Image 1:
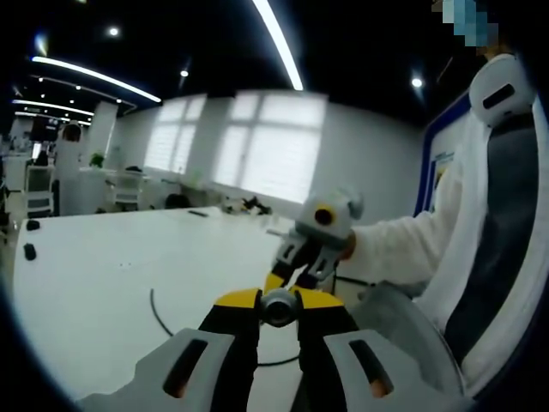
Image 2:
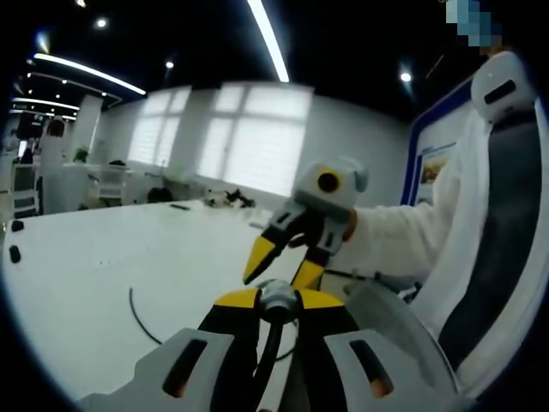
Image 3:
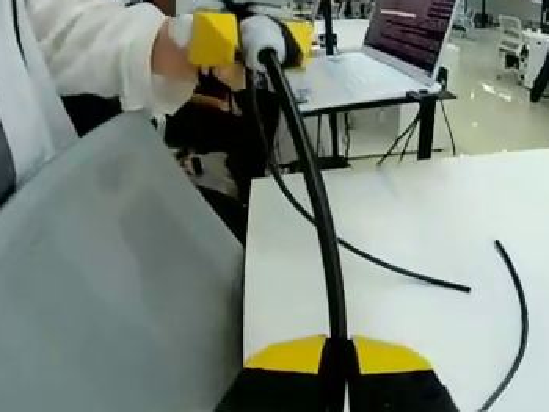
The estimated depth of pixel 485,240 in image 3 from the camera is 1.3 feet.
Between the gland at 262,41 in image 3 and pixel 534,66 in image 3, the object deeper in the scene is pixel 534,66 in image 3.
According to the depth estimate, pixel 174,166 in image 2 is 9.1 feet from the camera.
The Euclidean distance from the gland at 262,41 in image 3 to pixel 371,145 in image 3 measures 6.6 feet.
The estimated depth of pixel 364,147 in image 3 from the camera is 6.6 feet.
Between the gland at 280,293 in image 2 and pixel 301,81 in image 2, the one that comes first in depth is the gland at 280,293 in image 2.
